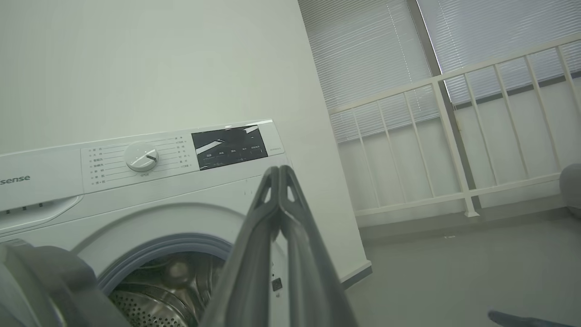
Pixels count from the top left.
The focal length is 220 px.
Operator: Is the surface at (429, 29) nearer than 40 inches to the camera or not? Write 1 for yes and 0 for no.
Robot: 0
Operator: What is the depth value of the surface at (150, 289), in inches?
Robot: Estimated at 27.2 inches.
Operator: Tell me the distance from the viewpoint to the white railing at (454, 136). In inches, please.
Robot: 65.7 inches.
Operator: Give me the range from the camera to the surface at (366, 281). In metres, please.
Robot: It's roughly 1.229 metres from the lens.
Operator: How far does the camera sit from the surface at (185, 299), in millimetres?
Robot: 727 millimetres from the camera.
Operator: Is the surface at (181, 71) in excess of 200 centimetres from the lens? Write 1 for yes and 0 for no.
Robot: 0
